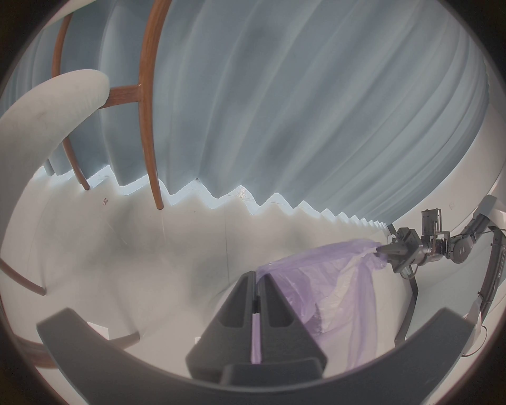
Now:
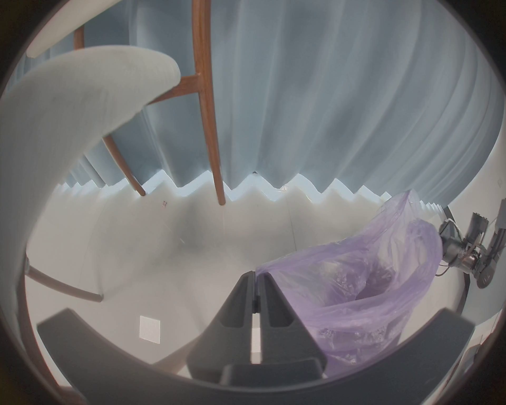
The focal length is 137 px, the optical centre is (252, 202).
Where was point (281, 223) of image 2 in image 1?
[215, 232]
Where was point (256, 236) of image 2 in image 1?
[189, 243]
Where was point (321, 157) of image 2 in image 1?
[262, 172]
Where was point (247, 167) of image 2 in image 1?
[188, 174]
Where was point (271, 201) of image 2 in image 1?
[209, 209]
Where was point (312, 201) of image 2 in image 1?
[251, 212]
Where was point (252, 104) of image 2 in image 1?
[196, 115]
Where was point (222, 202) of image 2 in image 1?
[160, 207]
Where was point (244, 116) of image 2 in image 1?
[185, 126]
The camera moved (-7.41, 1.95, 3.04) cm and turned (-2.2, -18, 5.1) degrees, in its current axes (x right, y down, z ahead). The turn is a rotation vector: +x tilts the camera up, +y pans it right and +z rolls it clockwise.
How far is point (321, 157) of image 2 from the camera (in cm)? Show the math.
Same point in image 1: (262, 172)
Lens distortion: too large to triangulate
Depth by eye: about 48.5 cm
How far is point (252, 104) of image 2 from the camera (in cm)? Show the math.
Same point in image 1: (196, 115)
Lens distortion: too large to triangulate
Depth by eye: about 32.7 cm
